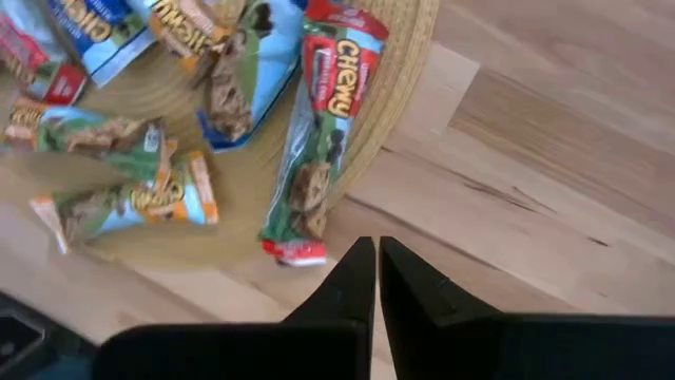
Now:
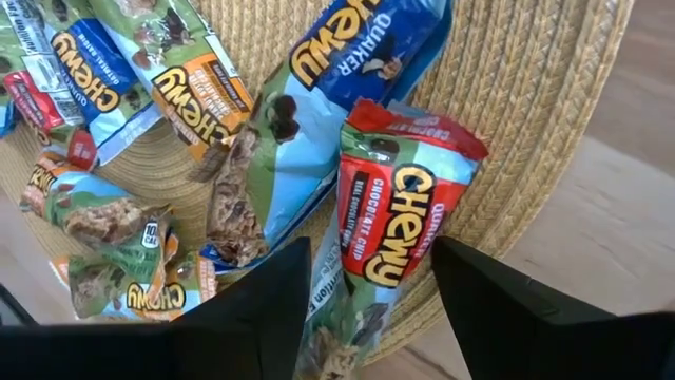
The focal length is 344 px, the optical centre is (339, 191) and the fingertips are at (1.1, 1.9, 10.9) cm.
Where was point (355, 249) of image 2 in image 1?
[320, 94]
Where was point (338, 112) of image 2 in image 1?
[298, 12]
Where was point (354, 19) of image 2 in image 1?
out of view
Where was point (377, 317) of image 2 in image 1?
[338, 141]
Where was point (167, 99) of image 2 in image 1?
[163, 22]
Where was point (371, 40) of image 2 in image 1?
out of view
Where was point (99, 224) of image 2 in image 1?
[100, 140]
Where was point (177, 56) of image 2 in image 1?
out of view
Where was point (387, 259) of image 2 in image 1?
[340, 98]
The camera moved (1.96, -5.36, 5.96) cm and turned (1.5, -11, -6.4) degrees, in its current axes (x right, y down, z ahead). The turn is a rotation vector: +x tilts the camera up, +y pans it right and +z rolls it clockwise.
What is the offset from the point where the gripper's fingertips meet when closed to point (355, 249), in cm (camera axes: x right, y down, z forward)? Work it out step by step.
In image 1: (320, 94)
Lens distortion: small
With the camera's turn undone = (320, 94) rotated by (-1.5, 11, 6.4) degrees = (397, 105)
Shift in y = 105 − 249 = -144 px
Pixels from centre = 105 − 191 = -86 px
Depth = (focal length × move down − pixels from centre × move ahead) ÷ shift = (344 × (-5.36) − (-86) × 5.96) ÷ (-144) = (-1843.84 − (-512.56)) ÷ (-144) = -1331.28 ÷ (-144) = 9.2 cm
Right of the camera = (x − centre x) × depth ÷ focal length = (355 − 339) × 9.2 ÷ 344 = 0.4 cm
Down from the camera = (y − centre y) × depth ÷ focal length = (249 − 191) × 9.2 ÷ 344 = 1.6 cm
Offset = (right, down, depth) − fingertips = (0.4, 1.6, 9.2) − (1.1, 1.9, 10.9) = (-0.7, -0.3, -1.7) cm
Would the fingertips close on that exact spot? yes
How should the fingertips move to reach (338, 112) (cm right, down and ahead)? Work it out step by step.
In image 1: (298, 12)
Lens distortion: small
With the camera's turn undone = (298, 12) rotated by (-1.5, 11, 6.4) degrees = (384, 23)
Shift in y = 23 − 112 = -89 px
Pixels from centre = 23 − 191 = -168 px
Depth = (focal length × move down − pixels from centre × move ahead) ÷ shift = (344 × (-5.36) − (-168) × 5.96) ÷ (-89) = (-1843.84 − (-1001.28)) ÷ (-89) = -842.56 ÷ (-89) = 9.5 cm
Right of the camera = (x − centre x) × depth ÷ focal length = (338 − 339) × 9.5 ÷ 344 = 0.0 cm
Down from the camera = (y − centre y) × depth ÷ focal length = (112 − 191) × 9.5 ÷ 344 = -2.2 cm
Offset = (right, down, depth) − fingertips = (0.0, -2.2, 9.5) − (1.1, 1.9, 10.9) = (-1.1, -4.1, -1.4) cm
Would the fingertips close on that exact spot? no
